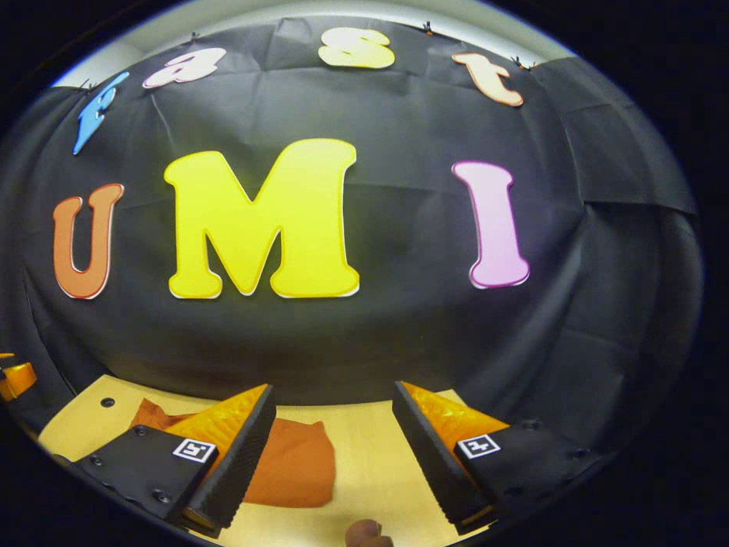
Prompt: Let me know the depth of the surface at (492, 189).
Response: Approximately 0.476m

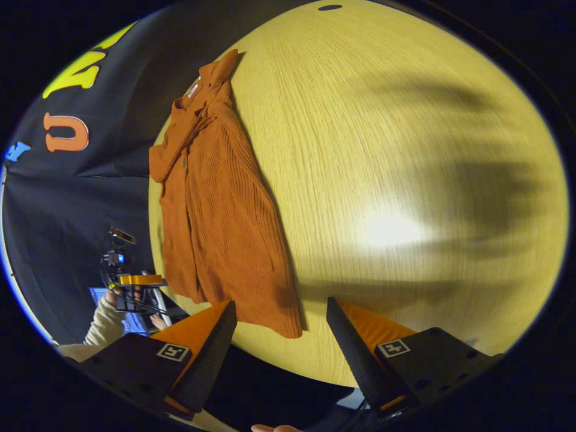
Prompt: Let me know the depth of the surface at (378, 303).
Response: Approximately 0.123m

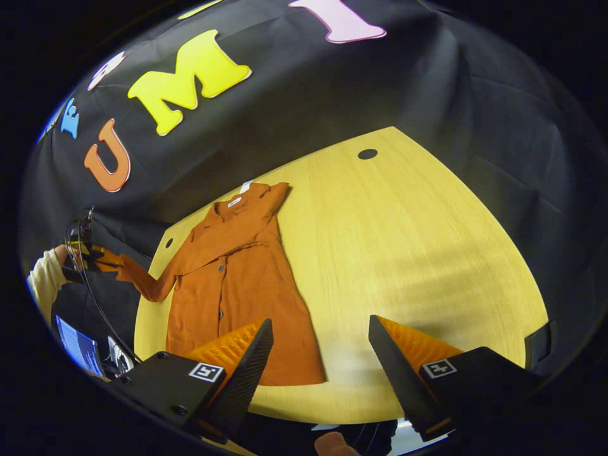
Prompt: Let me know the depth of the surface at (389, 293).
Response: Approximately 0.253m

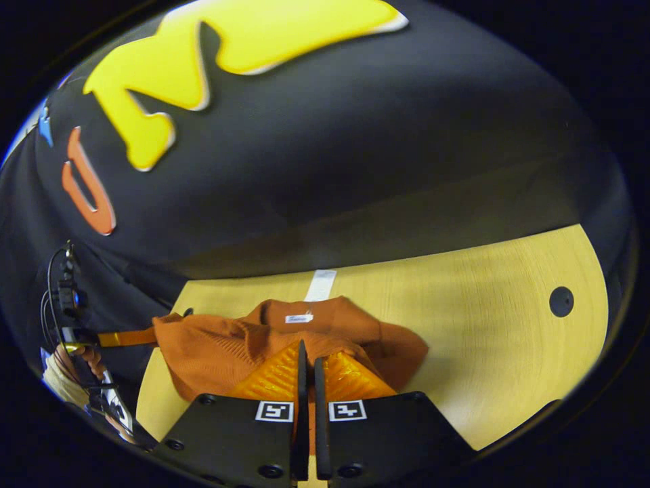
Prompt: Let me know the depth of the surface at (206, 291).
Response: Approximately 0.587m

